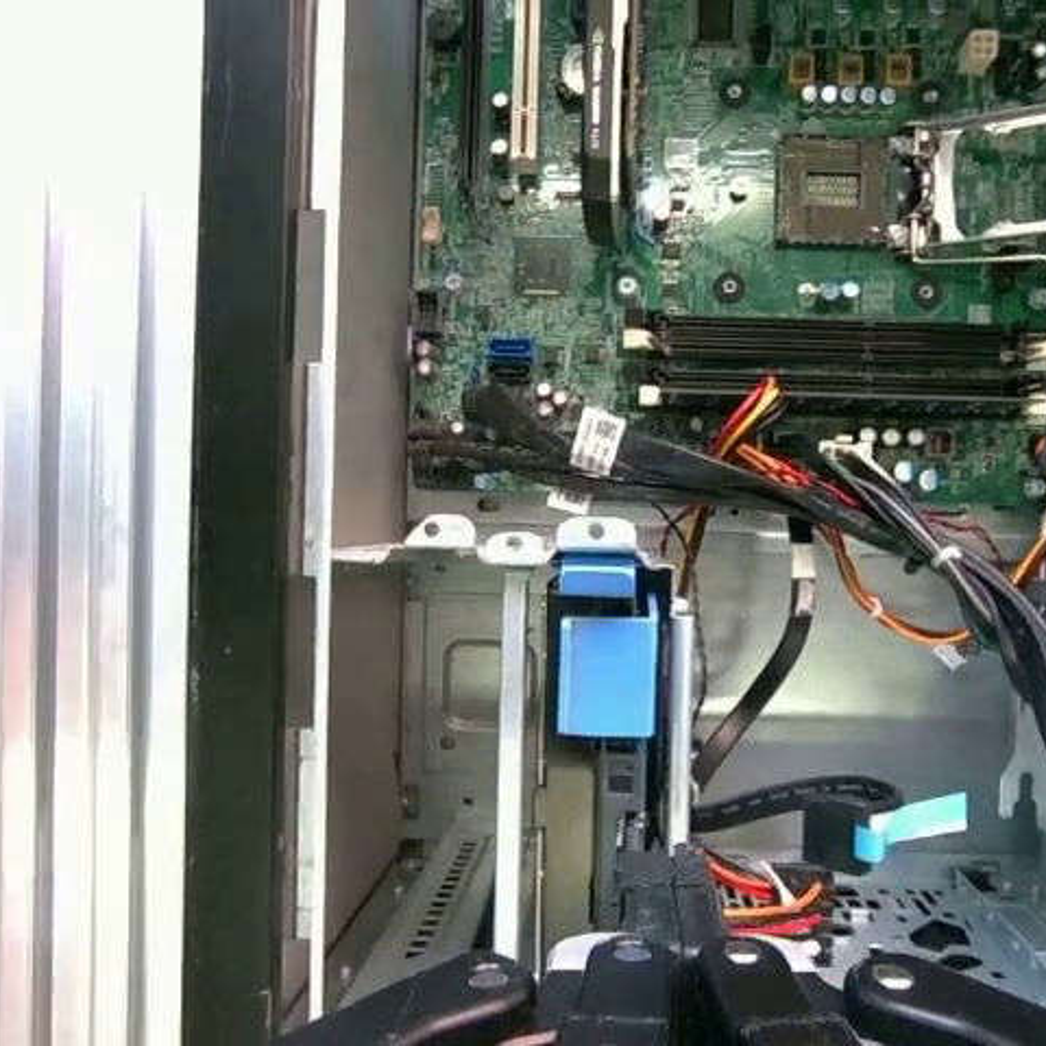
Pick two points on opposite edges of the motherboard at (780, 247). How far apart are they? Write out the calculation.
Real span ~ 22.7 cm
Edge pixels: (419, 240), (1031, 253)
Span in pixels = sqrt((1031 - 419)**2 + (253 - 240)**2) = 612 px
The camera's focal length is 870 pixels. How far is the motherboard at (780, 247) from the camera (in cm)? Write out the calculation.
Depth = focal length * real span / span in pixels = 870 * 22.7 / 612 = 32.3 cm
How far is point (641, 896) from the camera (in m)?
0.14
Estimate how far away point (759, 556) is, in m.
0.34
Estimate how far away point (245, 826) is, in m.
0.17
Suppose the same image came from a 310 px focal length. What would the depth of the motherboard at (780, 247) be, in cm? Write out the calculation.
Depth = focal length * real span / span in pixels = 310 * 22.7 / 612 = 11.5 cm
